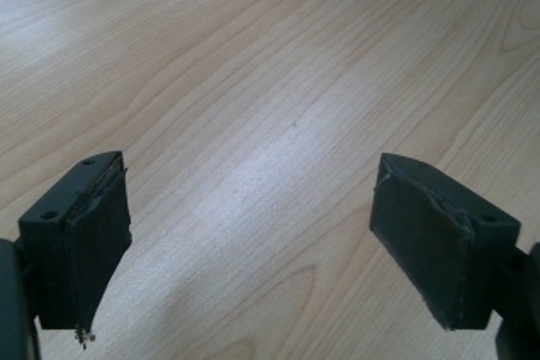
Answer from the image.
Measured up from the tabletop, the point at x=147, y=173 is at 0 cm.
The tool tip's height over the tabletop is 6 cm.
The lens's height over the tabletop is 15 cm.
